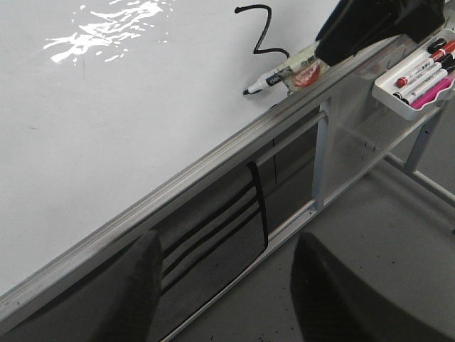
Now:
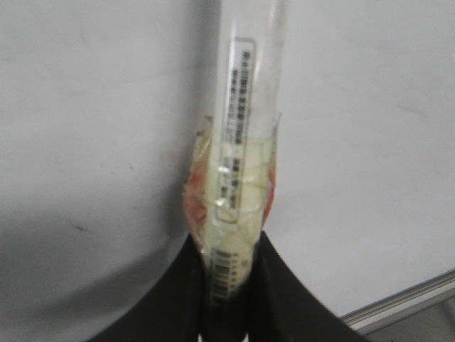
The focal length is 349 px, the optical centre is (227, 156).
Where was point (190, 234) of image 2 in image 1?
on the gripper
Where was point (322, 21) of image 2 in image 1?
[89, 13]
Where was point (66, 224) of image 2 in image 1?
[19, 125]
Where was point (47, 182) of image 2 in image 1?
[5, 107]
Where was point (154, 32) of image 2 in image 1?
[22, 37]
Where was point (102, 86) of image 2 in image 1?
[11, 63]
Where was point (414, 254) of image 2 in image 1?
[219, 111]
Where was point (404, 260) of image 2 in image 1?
[215, 116]
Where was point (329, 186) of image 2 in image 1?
[139, 83]
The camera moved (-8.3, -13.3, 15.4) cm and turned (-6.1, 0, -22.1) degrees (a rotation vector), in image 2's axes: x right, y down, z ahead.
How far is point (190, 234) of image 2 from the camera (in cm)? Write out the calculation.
In image 1: it moves with the camera, so can't triangulate
Depth ≈ 10.5 cm
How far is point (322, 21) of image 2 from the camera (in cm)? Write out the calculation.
In image 1: (89, 13)
Lens distortion: small
Without the rotation = (89, 13) rotated by (6.1, 0, 22.1) degrees = (156, -77)
Shift in x = 156 - 322 = -166 px
Pixels from centre = 156 - 227 = -71 px
Depth = (focal length × move right - pixels from centre × move ahead) / shift = (349 × (-8.3) - (-71) × 15.4) / (-166) = (-2896.7 - (-1093.4)) / (-166) = -1803.3 / (-166) = 10.9 cm
